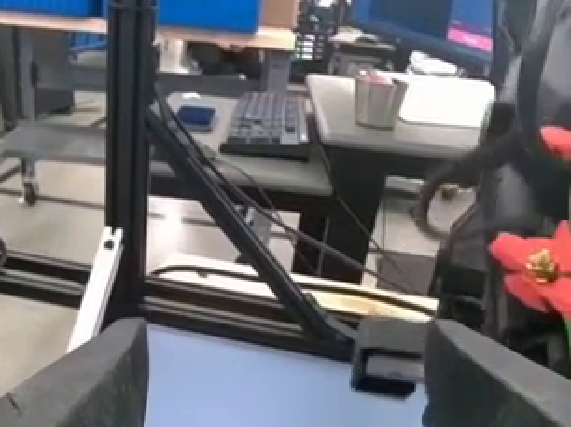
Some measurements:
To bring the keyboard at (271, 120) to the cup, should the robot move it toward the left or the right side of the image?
Right.

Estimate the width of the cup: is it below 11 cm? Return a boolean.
True

